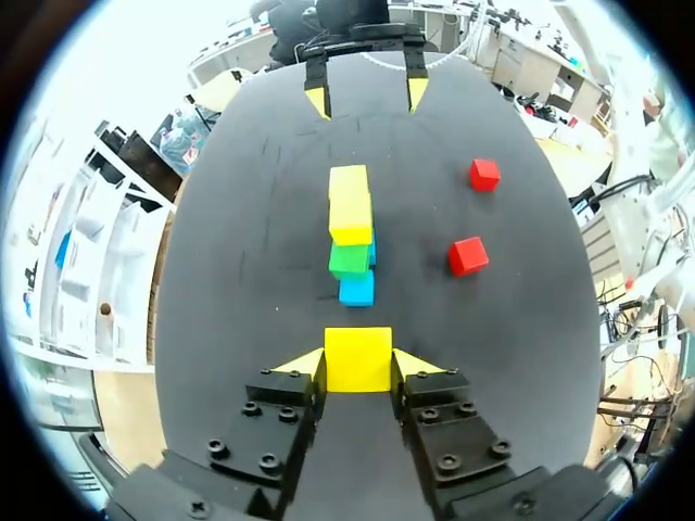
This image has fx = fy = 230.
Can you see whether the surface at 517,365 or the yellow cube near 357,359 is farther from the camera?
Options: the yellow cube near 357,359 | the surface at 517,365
the surface at 517,365
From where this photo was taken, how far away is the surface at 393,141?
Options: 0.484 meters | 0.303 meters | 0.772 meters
0.303 meters
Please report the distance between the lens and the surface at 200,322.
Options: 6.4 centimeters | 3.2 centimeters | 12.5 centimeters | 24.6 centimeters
24.6 centimeters
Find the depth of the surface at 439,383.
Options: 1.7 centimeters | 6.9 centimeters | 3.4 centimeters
6.9 centimeters
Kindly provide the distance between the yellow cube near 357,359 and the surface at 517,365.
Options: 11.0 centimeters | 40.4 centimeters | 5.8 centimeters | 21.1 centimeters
21.1 centimeters
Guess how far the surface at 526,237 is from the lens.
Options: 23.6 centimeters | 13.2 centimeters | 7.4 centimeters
23.6 centimeters
